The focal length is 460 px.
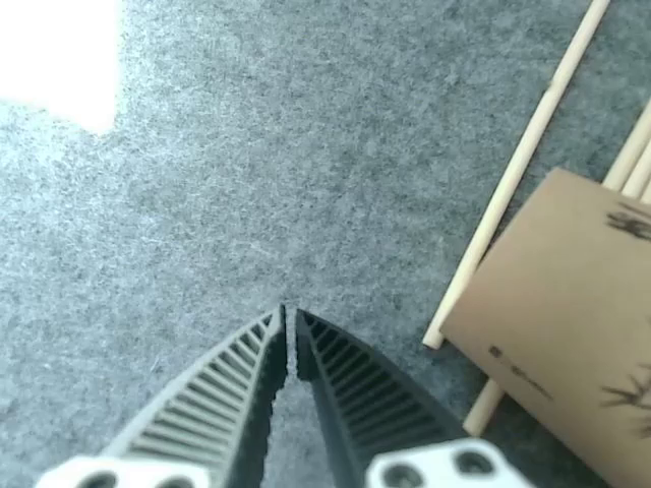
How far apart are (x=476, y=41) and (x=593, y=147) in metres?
0.059

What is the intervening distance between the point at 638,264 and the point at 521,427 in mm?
71

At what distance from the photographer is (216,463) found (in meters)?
0.078

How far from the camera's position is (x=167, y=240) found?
165 mm

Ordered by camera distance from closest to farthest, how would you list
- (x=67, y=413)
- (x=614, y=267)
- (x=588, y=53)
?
(x=614, y=267)
(x=67, y=413)
(x=588, y=53)

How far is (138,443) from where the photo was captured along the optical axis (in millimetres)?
82

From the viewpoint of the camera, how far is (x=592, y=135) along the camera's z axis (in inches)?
6.47

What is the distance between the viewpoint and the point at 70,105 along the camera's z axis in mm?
182

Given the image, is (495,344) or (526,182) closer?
(495,344)

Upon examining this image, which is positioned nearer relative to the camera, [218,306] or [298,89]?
[218,306]

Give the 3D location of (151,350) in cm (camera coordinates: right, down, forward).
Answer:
(-5.8, 3.6, 15.4)

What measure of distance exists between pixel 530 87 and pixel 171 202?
0.456ft

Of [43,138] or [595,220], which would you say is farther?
[43,138]

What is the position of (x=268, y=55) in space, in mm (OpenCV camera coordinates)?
(-22, -75, 182)

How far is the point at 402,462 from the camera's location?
0.243 ft

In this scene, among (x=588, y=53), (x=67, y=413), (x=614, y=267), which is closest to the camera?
(x=614, y=267)

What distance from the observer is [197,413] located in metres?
0.090

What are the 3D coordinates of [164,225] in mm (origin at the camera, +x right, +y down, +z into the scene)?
(-58, -7, 166)

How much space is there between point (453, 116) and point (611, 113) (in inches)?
2.21

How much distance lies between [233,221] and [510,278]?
9.9cm

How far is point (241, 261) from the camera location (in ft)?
0.527

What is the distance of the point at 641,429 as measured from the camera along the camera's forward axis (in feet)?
0.287

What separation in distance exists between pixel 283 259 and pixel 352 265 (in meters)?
0.024
